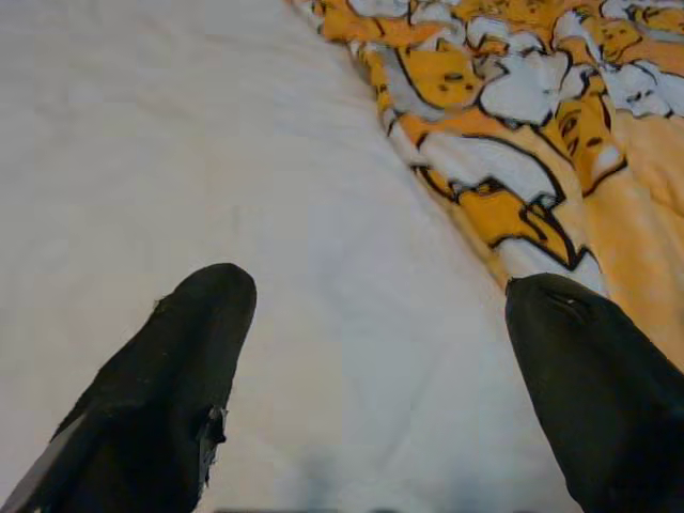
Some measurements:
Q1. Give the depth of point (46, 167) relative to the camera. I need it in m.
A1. Approximately 0.418 metres

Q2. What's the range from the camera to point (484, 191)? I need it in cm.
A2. Approximately 35.3 centimetres

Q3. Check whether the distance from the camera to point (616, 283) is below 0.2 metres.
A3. Nope

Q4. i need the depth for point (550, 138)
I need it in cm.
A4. Approximately 38.7 centimetres

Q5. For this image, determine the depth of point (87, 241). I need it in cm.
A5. Approximately 35.2 centimetres

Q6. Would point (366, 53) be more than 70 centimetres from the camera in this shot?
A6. Nope

